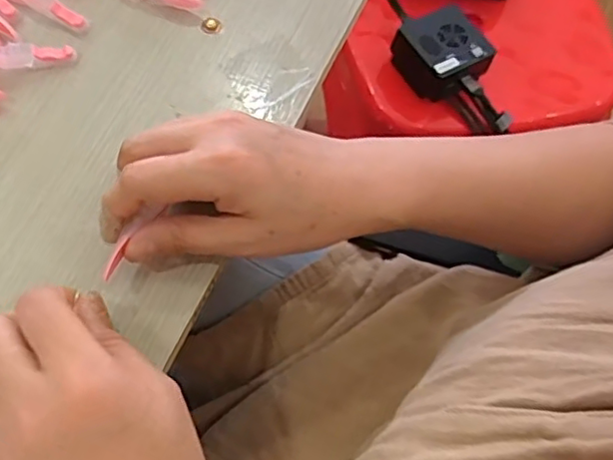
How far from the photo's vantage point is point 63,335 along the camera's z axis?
0.714ft

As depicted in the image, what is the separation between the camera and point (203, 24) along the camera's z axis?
0.364 metres

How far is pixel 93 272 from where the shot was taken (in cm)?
30.0

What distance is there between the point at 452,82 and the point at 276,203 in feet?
1.417

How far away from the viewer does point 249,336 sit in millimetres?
405

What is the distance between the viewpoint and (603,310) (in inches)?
9.69

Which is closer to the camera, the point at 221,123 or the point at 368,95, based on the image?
the point at 221,123

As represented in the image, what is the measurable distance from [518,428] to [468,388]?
0.028 meters

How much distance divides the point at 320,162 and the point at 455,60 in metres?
0.404

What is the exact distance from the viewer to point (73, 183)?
0.317 metres

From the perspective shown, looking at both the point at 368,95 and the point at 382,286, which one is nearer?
the point at 382,286

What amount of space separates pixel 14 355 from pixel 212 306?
18.6 cm

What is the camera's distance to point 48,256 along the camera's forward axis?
303 mm

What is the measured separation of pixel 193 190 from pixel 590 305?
15.5cm

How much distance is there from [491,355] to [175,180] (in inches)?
5.50

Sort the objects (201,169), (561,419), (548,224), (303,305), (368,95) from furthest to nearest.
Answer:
(368,95) > (303,305) > (548,224) > (201,169) > (561,419)

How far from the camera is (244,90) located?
350 mm

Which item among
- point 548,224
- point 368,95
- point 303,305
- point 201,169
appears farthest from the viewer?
point 368,95

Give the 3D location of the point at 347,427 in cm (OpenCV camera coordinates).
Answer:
(1.9, 10.5, 35.4)

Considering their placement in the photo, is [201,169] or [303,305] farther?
[303,305]

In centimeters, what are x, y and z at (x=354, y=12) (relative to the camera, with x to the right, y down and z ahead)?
(2.7, -13.1, 37.6)

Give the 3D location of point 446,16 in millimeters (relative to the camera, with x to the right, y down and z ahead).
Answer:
(139, -221, 662)

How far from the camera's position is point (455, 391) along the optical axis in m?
0.248
